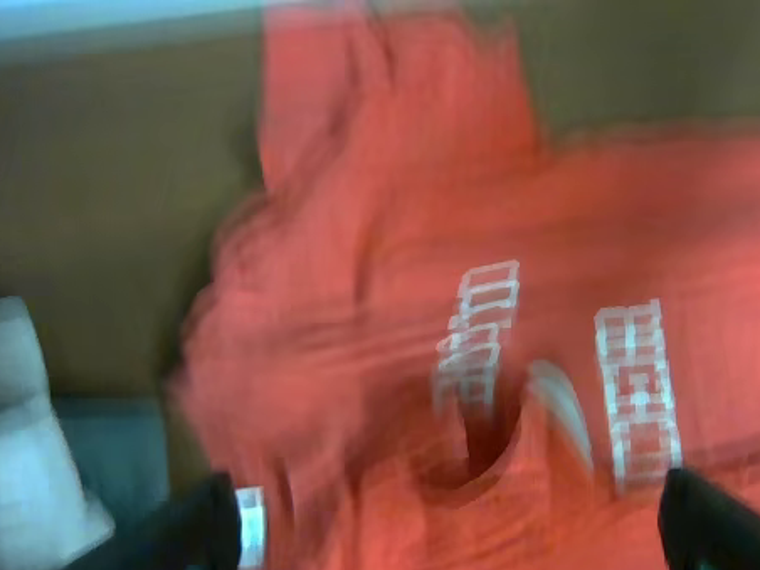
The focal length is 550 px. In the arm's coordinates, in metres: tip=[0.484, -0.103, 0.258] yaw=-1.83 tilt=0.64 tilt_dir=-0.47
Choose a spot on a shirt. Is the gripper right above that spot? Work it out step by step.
Shirt: at (589, 337)
Where the gripper would land: (391, 423)
Gap right in the picture: about 0.135 m
Gap up in the picture: about 0.059 m
Picture right, in the arm's axes = (cos(yaw), sin(yaw)) = (cos(-1.83), sin(-1.83)) = (-0.256, -0.967)
Picture up, in the arm's axes = (-sin(yaw), cos(yaw)) = (0.967, -0.256)
Move = gap right * picture right + gap up * picture up = 0.135 * (-0.256, -0.967) + 0.059 * (0.967, -0.256) = (0.022, -0.146) m
Target = tip + move = (0.484, -0.103) + (0.022, -0.146) = (0.506, -0.249) m
Length of the move = sqrt(0.022^2 + (-0.146)^2) = 0.148 m
Lined up (within 0.02 m)? 0.148 >= 0.02, so no
